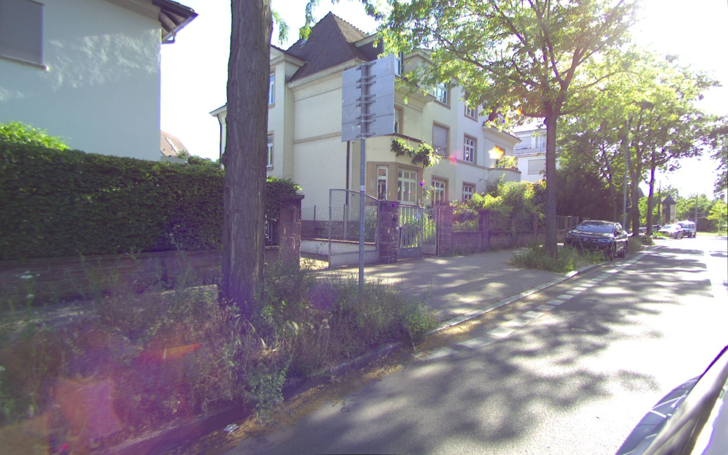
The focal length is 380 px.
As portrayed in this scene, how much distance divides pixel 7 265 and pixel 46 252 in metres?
0.54

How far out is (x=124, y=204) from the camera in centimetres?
597

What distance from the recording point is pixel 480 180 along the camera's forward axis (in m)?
27.2

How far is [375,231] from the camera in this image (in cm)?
1098

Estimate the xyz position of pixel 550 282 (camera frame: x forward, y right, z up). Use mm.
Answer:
(9170, 4656, -1392)

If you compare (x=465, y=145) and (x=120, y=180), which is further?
(x=465, y=145)

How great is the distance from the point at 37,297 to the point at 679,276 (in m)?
14.6

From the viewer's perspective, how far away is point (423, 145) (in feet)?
62.6

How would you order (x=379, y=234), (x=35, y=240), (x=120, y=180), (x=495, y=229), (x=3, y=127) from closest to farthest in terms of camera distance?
(x=35, y=240) < (x=120, y=180) < (x=3, y=127) < (x=379, y=234) < (x=495, y=229)

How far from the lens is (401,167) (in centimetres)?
1826

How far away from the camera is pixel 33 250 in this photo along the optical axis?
5261mm

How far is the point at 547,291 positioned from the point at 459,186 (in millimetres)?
17317

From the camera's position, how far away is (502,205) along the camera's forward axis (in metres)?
18.1

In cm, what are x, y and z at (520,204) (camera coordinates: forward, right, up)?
(1914, 818, 91)

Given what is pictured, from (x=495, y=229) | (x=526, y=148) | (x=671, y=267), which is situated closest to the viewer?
(x=671, y=267)

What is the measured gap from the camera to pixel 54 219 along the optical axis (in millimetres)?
5342

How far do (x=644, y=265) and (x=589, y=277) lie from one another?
17.0ft

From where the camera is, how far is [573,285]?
29.6ft

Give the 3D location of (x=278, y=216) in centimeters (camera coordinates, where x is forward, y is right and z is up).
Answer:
(826, -178, 15)

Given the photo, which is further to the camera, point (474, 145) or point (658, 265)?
point (474, 145)

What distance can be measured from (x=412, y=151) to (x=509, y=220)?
19.1 feet

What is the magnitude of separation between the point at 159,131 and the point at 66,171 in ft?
20.1

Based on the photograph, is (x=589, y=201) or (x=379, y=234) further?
(x=589, y=201)
